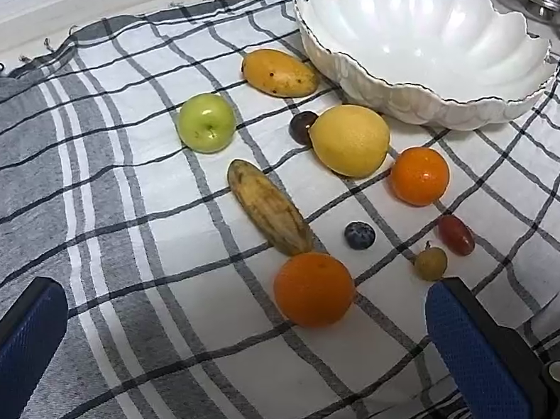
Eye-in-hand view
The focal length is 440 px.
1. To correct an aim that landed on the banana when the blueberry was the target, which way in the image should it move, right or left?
right
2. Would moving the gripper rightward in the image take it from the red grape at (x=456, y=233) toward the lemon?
no
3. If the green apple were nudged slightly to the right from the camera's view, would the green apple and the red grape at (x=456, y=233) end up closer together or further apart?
closer together
